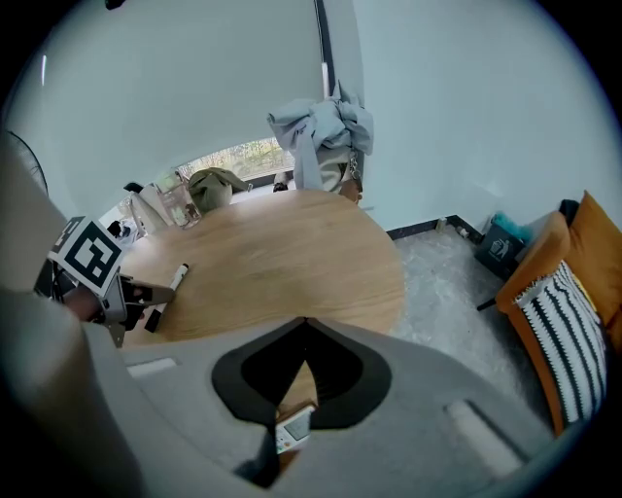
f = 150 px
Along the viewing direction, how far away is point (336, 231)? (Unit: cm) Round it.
about 28 centimetres
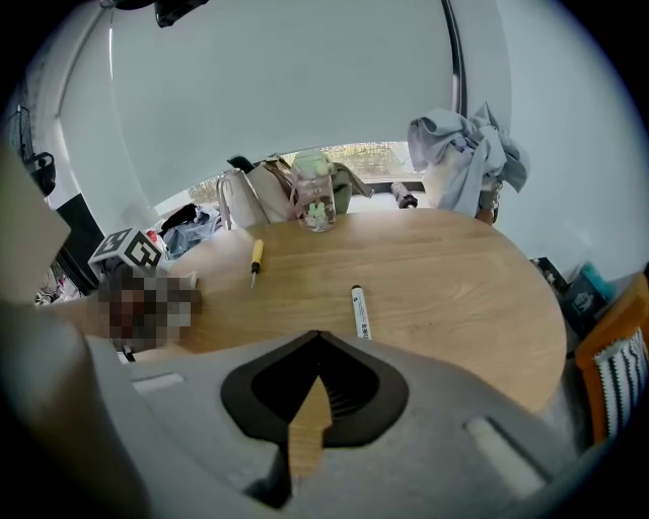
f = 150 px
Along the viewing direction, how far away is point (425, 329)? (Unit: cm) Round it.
about 16 centimetres
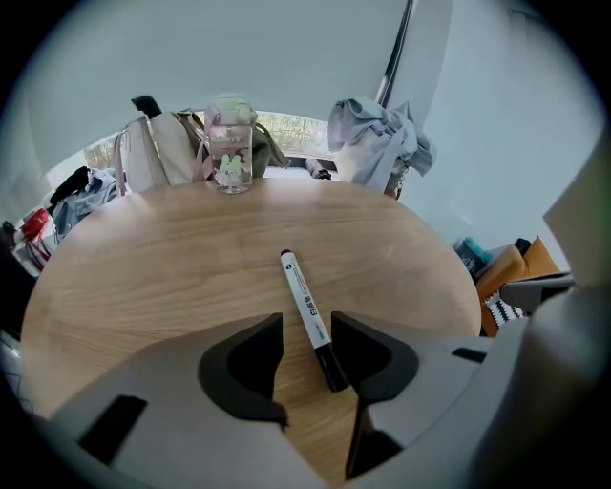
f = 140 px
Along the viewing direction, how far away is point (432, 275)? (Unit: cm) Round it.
about 20 centimetres
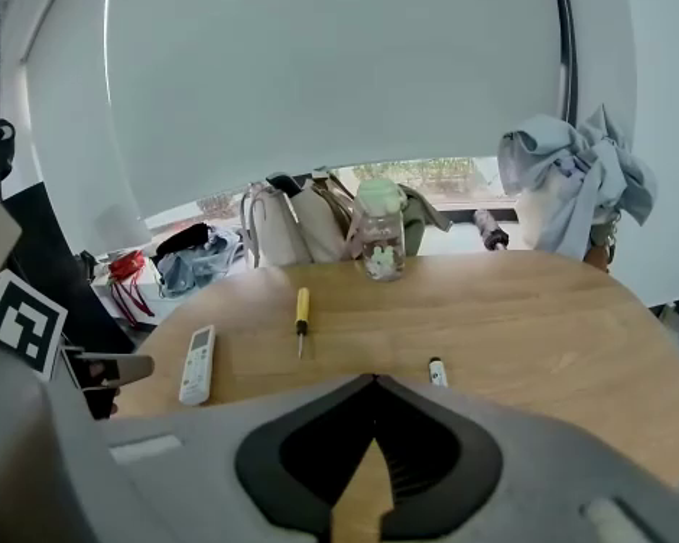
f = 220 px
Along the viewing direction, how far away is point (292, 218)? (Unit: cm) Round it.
about 49 centimetres
